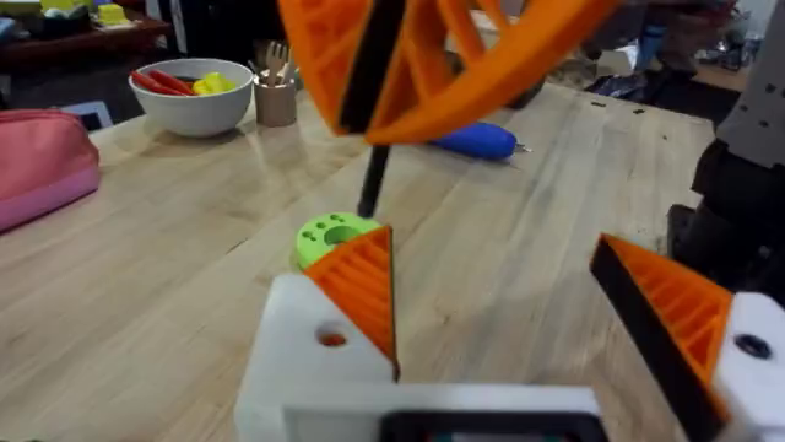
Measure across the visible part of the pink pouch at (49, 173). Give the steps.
True size: about 10.5 cm
Opposite edges: (49, 109), (49, 210)
Size in the image = 210 - 109 = 101 px
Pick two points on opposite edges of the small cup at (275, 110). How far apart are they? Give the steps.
True size: about 5.6 cm
Opposite edges: (275, 86), (275, 125)
Size in the image = 125 - 86 = 39 px
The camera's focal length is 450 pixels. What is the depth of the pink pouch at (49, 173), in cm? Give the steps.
Depth = focal length * true size / size in the image = 450 * 10.5 / 101 = 46.8 cm
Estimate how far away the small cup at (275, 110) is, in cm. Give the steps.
Depth = focal length * true size / size in the image = 450 * 5.6 / 39 = 64.6 cm
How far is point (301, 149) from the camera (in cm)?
60.3
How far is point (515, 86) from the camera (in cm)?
9.8
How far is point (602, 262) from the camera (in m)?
0.159
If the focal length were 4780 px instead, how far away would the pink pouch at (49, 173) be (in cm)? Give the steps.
Depth = focal length * true size / size in the image = 4780 * 10.5 / 101 = 496.9 cm
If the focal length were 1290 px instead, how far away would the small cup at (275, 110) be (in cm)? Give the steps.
Depth = focal length * true size / size in the image = 1290 * 5.6 / 39 = 185.2 cm
